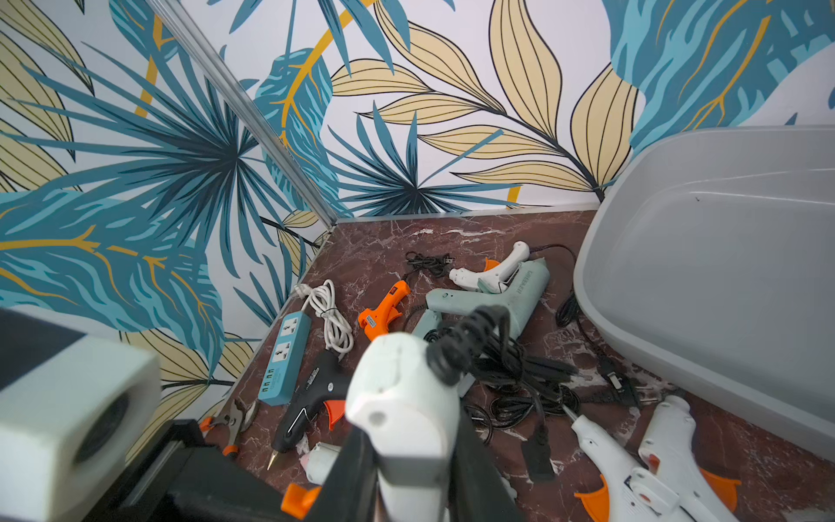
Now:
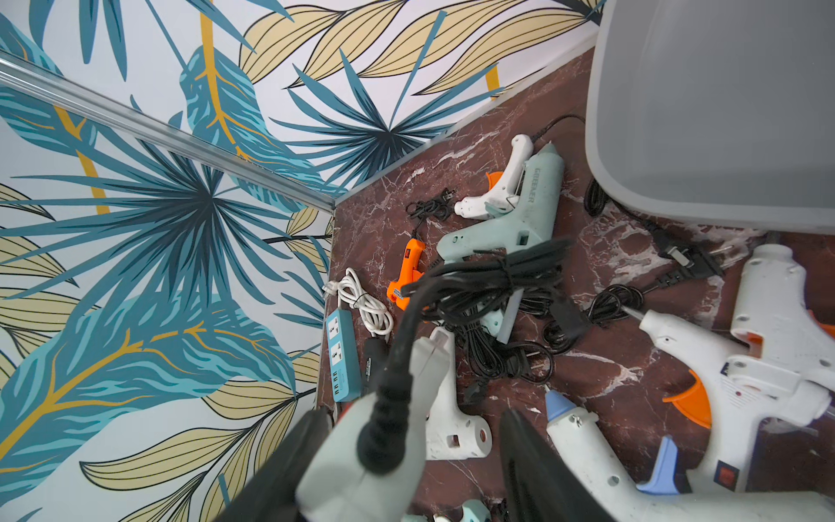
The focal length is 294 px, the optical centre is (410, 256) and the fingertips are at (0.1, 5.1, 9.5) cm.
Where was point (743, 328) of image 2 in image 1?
[647, 449]
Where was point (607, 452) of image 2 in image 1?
out of view
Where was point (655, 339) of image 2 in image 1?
[581, 439]
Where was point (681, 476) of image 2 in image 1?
out of view
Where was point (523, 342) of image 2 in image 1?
[472, 406]
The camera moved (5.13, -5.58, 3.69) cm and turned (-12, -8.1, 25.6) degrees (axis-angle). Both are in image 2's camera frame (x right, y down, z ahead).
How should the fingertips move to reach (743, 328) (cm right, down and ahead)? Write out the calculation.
Same point in image 1: (647, 449)
Lens distortion: small, but non-square pixels can throw off triangulation
Estimated depth ≈ 21.1 cm
Right of the camera ≈ 24.0 cm
Down from the camera ≈ 4.8 cm
Offset = (right, down, depth) − fingertips = (24.0, 4.8, 21.1) − (0.1, 5.1, 9.5) = (23.9, -0.3, 11.6) cm
Would the fingertips close on that exact spot? no
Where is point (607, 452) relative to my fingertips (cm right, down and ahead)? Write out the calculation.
Same point in image 1: out of view, so can't triangulate
Estimated depth ≈ 25.3 cm
Right of the camera ≈ 17.1 cm
Down from the camera ≈ 15.7 cm
Offset = (right, down, depth) − fingertips = (17.1, 15.7, 25.3) − (0.1, 5.1, 9.5) = (17.0, 10.6, 15.8) cm
Would the fingertips close on that exact spot? no
